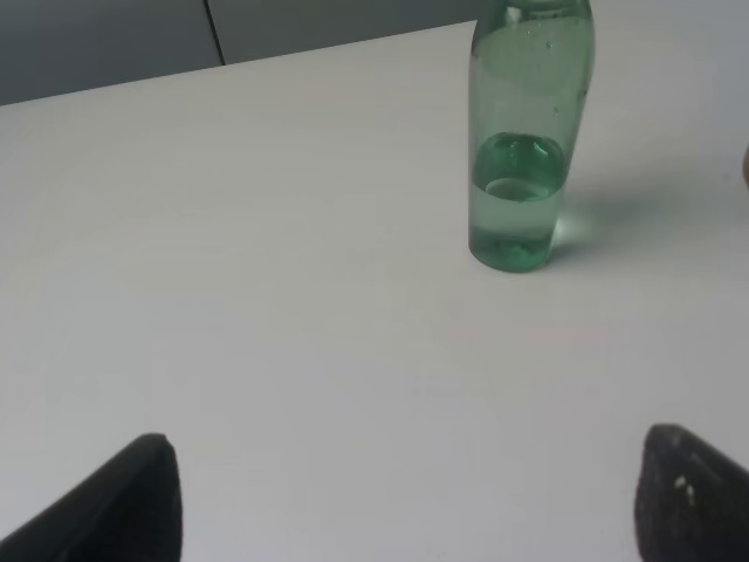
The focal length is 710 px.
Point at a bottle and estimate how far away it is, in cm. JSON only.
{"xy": [534, 46], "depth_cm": 35.6}
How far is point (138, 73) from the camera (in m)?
0.736
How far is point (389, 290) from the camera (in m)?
0.481
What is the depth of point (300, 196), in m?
0.546
